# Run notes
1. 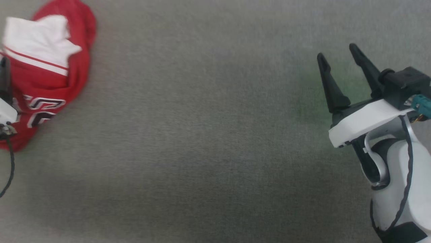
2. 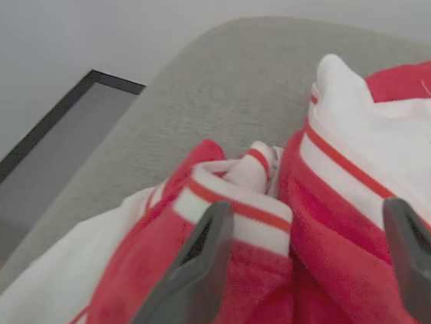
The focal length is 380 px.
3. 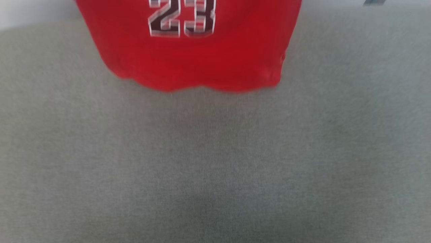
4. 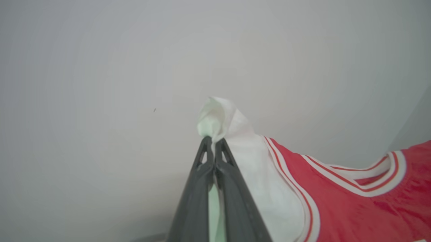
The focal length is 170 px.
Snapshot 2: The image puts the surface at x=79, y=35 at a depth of 0.71 meters.
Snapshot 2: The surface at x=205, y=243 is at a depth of 0.09 meters.
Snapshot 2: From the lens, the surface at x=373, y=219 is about 0.12 meters away.
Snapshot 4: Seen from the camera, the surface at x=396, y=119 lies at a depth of 0.48 meters.
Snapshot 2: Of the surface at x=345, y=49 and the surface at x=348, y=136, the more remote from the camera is the surface at x=345, y=49.
